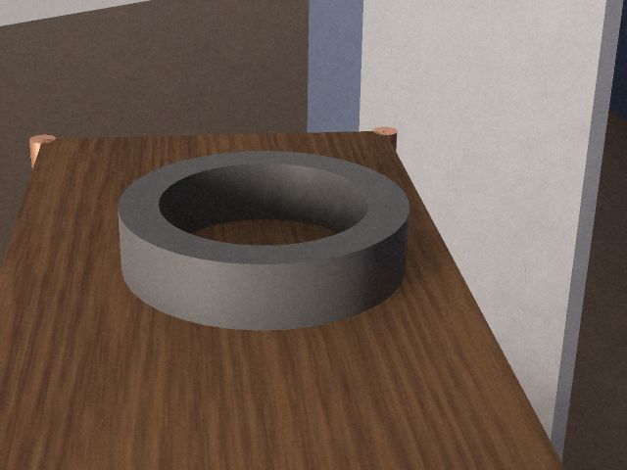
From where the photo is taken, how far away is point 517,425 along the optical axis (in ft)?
1.015

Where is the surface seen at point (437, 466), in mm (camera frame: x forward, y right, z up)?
(291, 33, -62)

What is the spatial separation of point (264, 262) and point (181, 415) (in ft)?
0.197

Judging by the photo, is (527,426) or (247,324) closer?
(527,426)

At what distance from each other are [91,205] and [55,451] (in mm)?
171

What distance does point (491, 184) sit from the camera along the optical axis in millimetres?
1459

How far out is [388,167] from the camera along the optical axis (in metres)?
0.493

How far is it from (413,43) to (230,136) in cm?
99.9

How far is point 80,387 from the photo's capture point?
12.76 inches

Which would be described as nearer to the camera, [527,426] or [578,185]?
[527,426]

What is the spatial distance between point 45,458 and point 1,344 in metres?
0.066

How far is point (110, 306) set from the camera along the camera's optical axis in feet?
1.213

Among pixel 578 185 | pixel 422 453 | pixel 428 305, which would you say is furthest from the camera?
pixel 578 185

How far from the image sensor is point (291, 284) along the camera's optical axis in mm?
351

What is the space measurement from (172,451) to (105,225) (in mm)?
155

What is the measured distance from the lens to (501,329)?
151.9cm

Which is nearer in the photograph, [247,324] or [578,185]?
[247,324]

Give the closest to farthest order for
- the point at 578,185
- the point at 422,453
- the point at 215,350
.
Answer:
the point at 422,453 → the point at 215,350 → the point at 578,185

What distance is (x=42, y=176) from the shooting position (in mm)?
477

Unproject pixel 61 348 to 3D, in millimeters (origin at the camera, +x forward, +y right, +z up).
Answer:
(344, -80, -36)

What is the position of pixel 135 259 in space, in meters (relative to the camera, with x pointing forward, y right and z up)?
(0.371, -0.060, -0.008)

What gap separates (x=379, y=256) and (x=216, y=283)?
2.21 inches

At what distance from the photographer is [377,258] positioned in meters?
0.365
